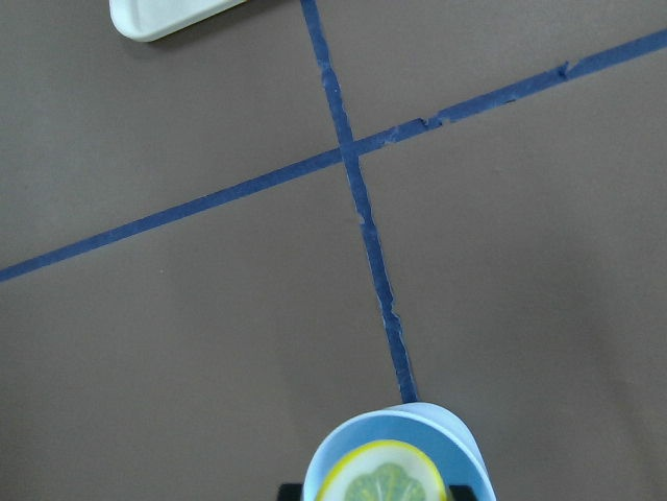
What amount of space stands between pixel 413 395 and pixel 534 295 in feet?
0.282

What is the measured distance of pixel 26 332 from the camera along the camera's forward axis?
1.213 ft

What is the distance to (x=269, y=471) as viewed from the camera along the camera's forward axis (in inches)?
11.57

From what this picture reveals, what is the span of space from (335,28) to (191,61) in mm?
110

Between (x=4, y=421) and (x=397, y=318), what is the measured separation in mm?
315

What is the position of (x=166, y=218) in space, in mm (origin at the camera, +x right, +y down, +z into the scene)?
(-119, -21, 340)

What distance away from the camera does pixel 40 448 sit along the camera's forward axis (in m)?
0.352

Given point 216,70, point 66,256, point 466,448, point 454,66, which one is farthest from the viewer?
point 66,256

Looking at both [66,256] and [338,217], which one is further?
[66,256]

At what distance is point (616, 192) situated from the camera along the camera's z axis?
0.252m

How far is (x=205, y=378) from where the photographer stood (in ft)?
1.035

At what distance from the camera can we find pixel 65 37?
1.298ft

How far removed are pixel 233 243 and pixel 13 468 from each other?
0.244 metres

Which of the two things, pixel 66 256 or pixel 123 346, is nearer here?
pixel 123 346

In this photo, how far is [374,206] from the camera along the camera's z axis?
0.293 m

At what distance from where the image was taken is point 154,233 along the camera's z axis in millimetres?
342

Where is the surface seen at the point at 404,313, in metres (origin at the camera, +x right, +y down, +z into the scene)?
(0.041, 0.038, 0.279)

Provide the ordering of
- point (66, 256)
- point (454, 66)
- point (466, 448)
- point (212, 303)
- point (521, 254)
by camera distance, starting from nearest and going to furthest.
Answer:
point (466, 448)
point (521, 254)
point (454, 66)
point (212, 303)
point (66, 256)

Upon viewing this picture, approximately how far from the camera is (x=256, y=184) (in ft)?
1.049

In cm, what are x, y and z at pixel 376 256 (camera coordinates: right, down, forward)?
(2.5, 0.4, 28.8)

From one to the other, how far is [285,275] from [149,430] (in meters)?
0.142

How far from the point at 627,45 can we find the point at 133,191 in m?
0.326
